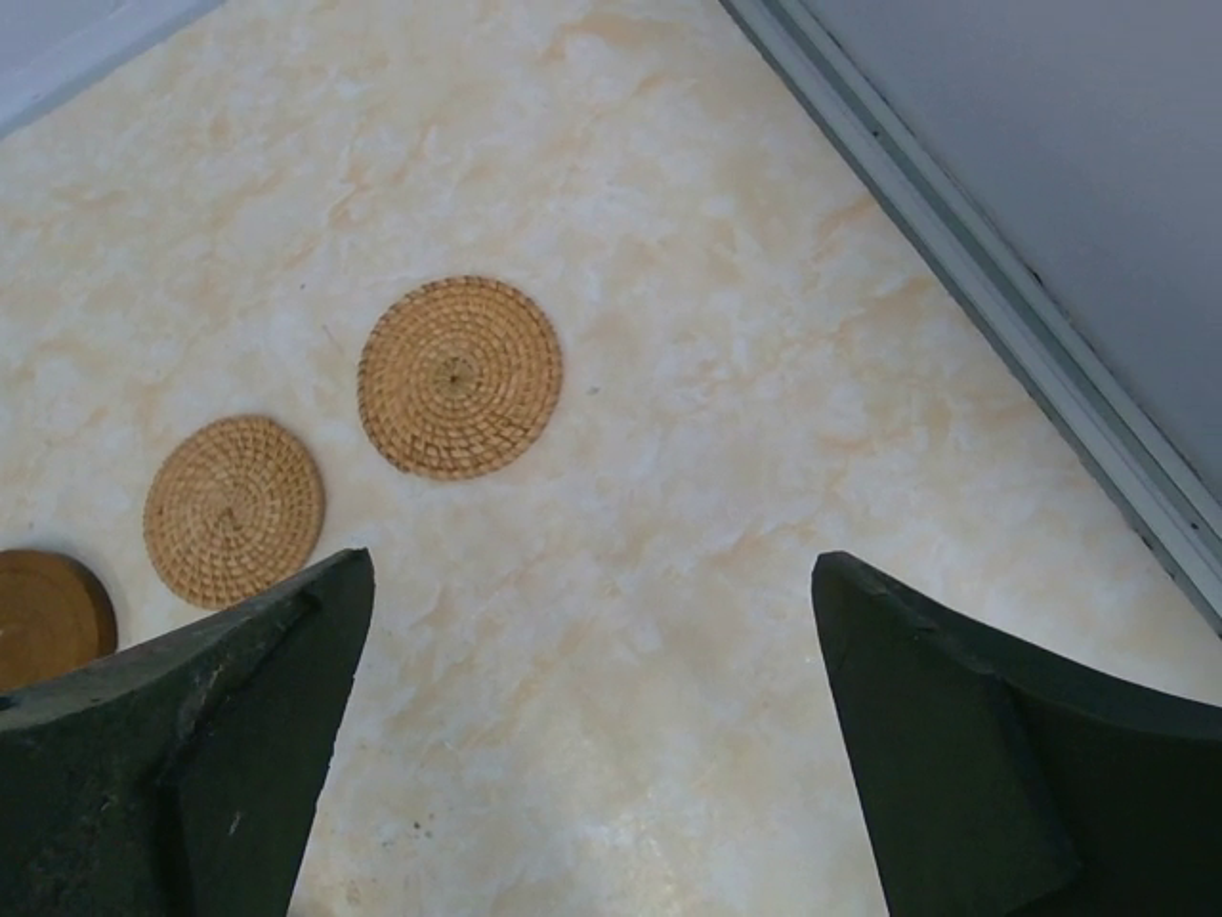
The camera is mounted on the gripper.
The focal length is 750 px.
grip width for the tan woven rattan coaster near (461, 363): 105 millimetres
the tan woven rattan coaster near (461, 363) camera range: 378 millimetres
